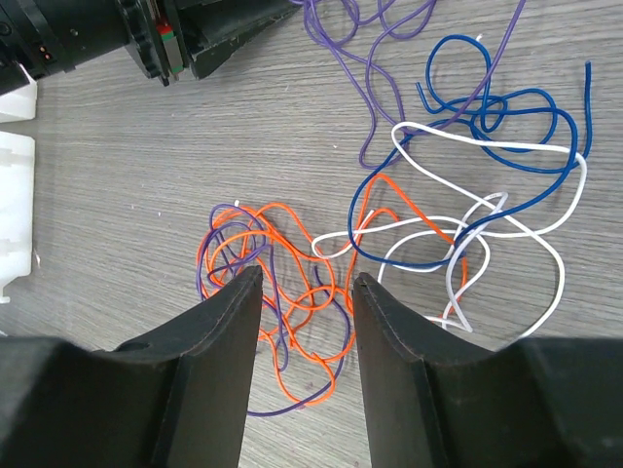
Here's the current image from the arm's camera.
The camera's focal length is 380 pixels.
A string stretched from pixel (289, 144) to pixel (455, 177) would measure 10.3 cm.
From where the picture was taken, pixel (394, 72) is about 20.8 cm away.
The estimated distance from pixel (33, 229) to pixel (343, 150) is 36.4 cm.
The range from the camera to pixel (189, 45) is 21.4 cm.
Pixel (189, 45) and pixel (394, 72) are 11.7 cm apart.
